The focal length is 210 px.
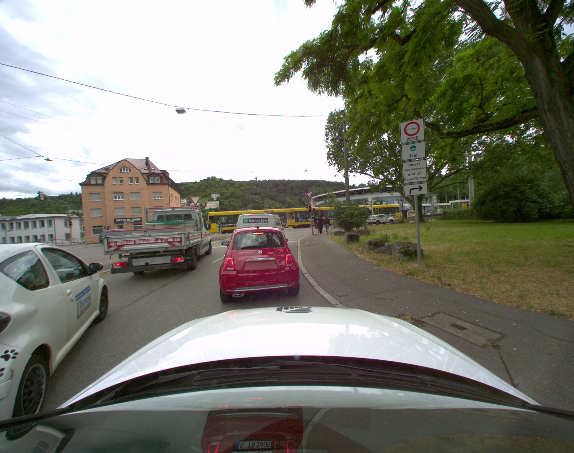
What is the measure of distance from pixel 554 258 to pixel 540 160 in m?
16.2

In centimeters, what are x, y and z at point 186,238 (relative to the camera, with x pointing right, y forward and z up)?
(-316, 650, -39)

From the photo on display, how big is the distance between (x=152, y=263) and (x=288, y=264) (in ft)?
15.4

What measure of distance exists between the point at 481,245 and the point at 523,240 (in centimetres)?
142

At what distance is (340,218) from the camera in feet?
59.9

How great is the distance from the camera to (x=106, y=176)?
4372 cm

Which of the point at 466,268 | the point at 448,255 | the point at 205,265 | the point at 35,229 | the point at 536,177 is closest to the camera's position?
the point at 466,268

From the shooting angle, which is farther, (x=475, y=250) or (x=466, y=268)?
(x=475, y=250)

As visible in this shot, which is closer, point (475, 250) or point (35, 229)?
point (475, 250)

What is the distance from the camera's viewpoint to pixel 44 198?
23.3 meters

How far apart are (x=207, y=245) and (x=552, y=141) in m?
11.4

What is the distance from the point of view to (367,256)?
7.96m

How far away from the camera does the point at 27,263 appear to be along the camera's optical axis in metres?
2.02

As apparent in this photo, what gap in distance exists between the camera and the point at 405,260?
638 centimetres

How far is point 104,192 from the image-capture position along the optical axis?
43.6 meters

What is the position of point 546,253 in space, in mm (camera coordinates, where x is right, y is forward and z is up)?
(6916, 5816, -747)

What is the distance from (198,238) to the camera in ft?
26.7

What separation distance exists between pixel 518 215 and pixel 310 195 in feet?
58.8

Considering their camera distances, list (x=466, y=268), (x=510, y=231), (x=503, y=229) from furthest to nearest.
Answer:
1. (x=503, y=229)
2. (x=510, y=231)
3. (x=466, y=268)

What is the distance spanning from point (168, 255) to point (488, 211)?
25709 millimetres

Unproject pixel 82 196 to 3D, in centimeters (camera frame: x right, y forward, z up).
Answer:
(-4146, 4274, 563)

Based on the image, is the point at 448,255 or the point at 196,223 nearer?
the point at 448,255

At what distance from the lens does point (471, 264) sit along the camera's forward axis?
5.37m
